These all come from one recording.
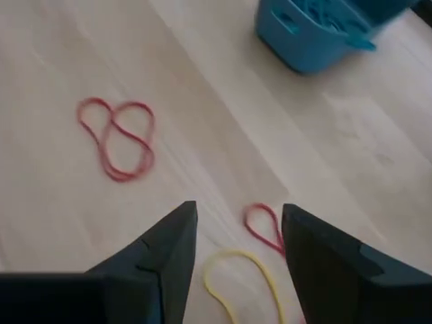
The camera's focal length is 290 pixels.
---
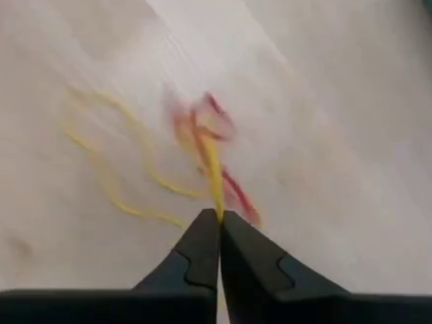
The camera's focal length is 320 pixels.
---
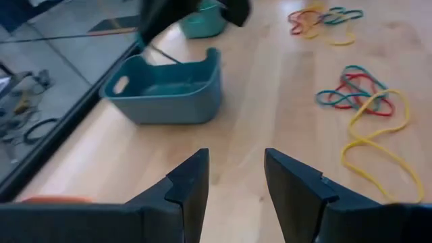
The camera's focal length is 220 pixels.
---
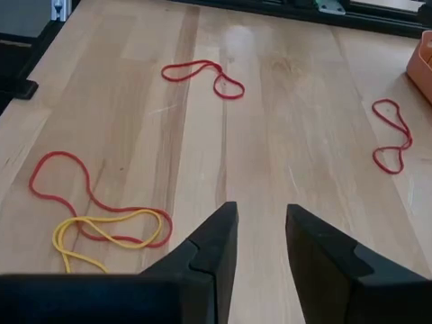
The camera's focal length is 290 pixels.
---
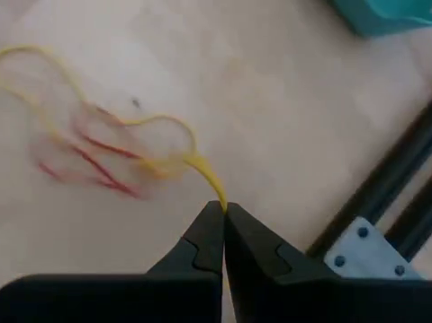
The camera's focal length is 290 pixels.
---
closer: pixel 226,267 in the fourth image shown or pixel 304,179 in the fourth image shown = pixel 226,267 in the fourth image shown
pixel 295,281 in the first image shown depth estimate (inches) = 3.6
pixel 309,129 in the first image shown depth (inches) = 10.1
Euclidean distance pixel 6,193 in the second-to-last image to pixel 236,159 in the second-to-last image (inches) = 8.1
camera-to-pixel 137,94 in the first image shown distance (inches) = 9.6
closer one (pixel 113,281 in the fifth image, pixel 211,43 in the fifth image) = pixel 113,281 in the fifth image
